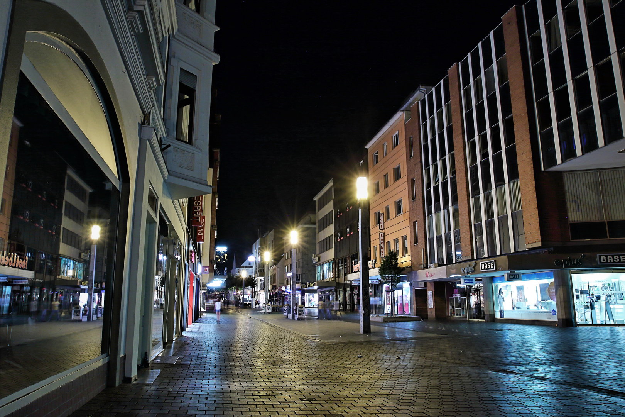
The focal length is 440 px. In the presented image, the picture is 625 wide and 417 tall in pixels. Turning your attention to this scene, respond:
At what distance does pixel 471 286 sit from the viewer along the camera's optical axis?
101 feet

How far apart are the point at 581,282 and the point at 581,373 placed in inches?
632

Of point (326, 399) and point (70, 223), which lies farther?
point (326, 399)

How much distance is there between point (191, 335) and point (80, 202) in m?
14.4

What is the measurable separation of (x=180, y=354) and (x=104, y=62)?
8.69 meters

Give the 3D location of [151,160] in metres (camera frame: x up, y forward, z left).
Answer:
(0.95, 8.73, 3.16)

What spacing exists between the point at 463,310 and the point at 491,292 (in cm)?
397

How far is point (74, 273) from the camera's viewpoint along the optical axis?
5.46 meters

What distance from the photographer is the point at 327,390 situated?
7.41m

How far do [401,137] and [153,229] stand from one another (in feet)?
105

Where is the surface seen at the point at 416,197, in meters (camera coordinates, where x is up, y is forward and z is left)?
(0.85, 35.84, -8.35)

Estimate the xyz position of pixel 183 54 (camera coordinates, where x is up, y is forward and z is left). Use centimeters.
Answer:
(414, 1195, 348)

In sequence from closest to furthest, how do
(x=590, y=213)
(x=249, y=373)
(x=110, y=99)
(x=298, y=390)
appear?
(x=110, y=99) < (x=298, y=390) < (x=249, y=373) < (x=590, y=213)

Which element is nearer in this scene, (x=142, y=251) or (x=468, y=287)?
(x=142, y=251)

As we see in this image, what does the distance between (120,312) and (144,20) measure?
184 inches

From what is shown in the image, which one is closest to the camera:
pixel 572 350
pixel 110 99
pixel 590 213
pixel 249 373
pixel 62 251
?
pixel 62 251

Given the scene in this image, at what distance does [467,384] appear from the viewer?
7.97m

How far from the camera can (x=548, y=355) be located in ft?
38.4

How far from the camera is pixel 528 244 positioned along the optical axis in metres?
22.9

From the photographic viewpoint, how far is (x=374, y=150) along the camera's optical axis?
150ft

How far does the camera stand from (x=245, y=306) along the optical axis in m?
74.0

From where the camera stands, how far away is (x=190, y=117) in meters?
12.7
